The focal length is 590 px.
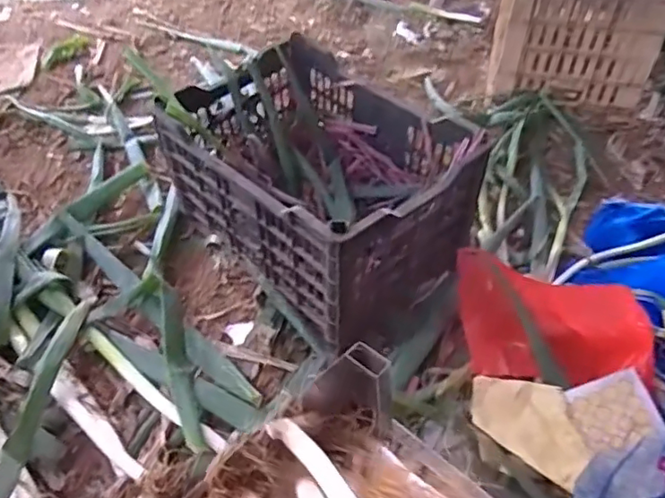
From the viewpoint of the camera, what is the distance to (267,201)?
83.8cm

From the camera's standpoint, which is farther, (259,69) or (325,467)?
(259,69)

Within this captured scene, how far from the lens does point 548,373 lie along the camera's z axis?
88.1 cm

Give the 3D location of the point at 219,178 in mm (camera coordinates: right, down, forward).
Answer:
(-179, -111, 924)

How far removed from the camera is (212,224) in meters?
1.07

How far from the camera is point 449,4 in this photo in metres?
1.71

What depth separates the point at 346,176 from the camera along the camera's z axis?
1.12m

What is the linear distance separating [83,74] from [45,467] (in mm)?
1021

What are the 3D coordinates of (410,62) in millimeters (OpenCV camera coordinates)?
(205, -489, 1535)

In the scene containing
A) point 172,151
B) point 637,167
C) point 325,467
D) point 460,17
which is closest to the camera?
point 325,467

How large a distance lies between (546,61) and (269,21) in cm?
81.5

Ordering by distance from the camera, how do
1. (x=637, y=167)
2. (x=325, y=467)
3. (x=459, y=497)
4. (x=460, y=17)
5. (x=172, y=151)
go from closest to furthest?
(x=325, y=467) < (x=459, y=497) < (x=172, y=151) < (x=637, y=167) < (x=460, y=17)

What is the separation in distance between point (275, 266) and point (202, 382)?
0.21 meters

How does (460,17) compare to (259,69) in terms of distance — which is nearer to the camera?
(259,69)

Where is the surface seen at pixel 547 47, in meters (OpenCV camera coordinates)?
(0.463, -0.436, 1.265)

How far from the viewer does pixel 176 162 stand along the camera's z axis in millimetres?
1034

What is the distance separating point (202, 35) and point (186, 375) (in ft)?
3.74

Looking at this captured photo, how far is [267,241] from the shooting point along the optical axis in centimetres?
91.7

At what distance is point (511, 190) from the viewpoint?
1.17m

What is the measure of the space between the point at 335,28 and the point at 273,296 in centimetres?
99.5

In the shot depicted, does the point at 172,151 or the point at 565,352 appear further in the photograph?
the point at 172,151

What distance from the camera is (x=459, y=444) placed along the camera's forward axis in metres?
0.82

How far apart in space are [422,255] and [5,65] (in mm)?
1191
